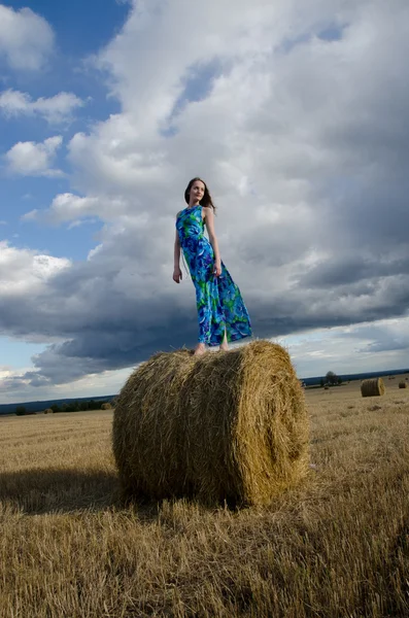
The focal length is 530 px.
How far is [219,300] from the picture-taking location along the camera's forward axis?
20.1ft

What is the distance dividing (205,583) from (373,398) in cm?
2105

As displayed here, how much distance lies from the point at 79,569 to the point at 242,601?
3.94ft

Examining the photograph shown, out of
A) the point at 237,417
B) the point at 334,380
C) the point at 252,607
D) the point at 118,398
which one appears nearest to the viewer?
the point at 252,607

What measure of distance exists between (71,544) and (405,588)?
242 centimetres

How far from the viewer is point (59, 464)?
8.34 m

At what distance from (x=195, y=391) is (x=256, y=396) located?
579 mm

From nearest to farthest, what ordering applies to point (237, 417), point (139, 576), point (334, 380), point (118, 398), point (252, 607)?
1. point (252, 607)
2. point (139, 576)
3. point (237, 417)
4. point (118, 398)
5. point (334, 380)

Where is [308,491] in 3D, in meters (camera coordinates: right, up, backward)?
(1.03, -1.81, -5.26)

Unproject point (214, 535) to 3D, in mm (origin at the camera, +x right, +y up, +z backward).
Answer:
(77, -1701, -4008)

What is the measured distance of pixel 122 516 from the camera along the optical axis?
475cm

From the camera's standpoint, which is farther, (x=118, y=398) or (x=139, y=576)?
(x=118, y=398)

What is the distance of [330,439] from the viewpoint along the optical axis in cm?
866

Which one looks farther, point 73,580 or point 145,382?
point 145,382

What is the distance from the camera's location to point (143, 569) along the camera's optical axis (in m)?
3.49

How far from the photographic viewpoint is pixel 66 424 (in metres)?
22.0

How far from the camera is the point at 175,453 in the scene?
16.9 feet

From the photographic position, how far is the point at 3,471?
8.05 metres

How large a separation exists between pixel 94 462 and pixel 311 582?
574cm

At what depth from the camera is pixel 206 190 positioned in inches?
249

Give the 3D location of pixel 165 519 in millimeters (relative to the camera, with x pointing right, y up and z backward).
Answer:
(-341, -1836, -4645)

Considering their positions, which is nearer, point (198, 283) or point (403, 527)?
point (403, 527)

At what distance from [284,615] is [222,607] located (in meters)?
0.33
